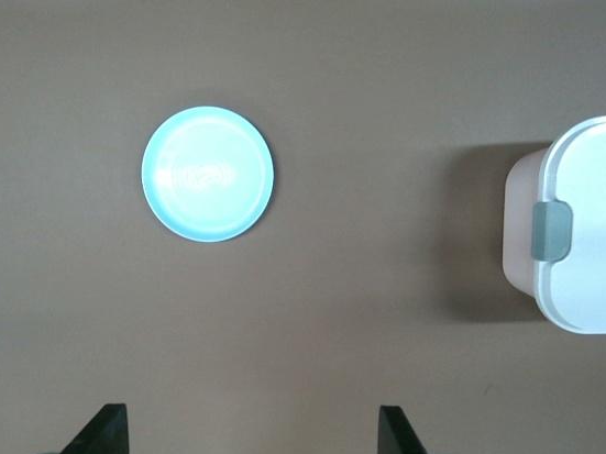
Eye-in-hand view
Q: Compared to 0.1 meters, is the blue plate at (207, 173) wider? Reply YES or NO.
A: YES
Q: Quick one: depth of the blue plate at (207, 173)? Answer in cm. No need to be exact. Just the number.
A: 60
